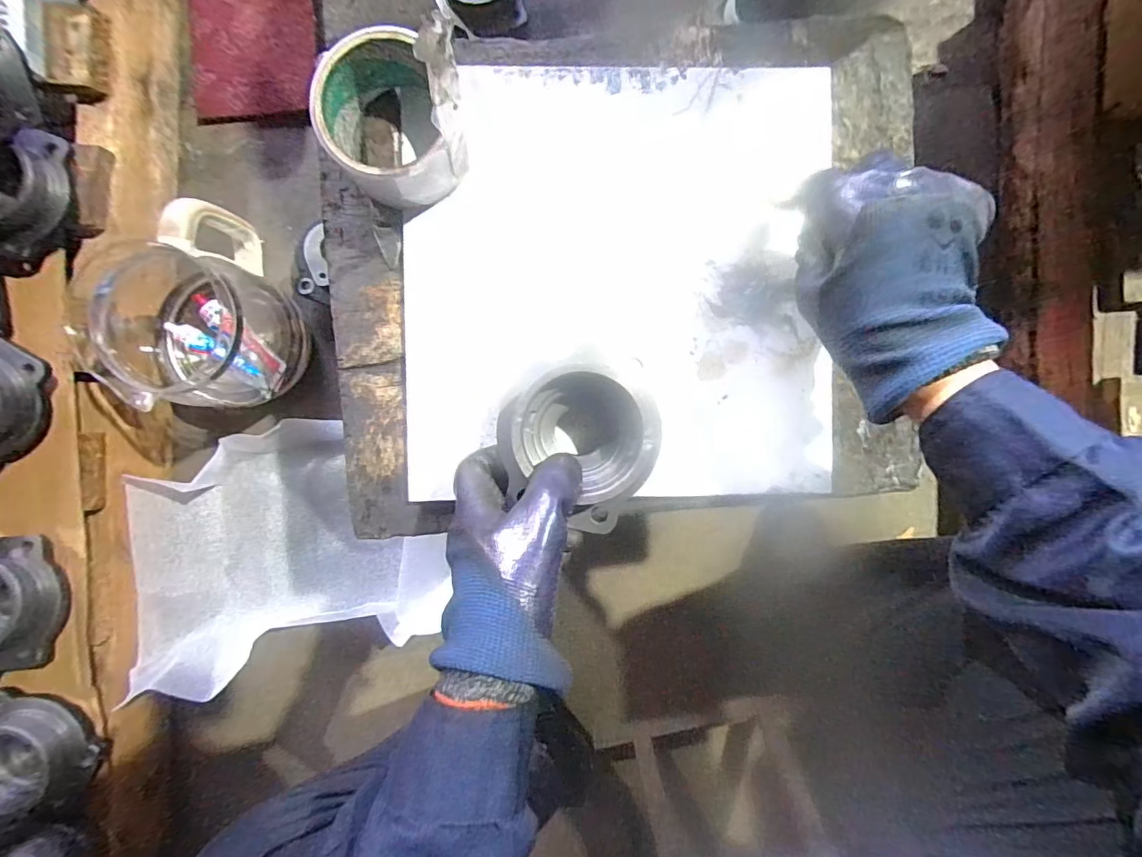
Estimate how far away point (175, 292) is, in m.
0.439
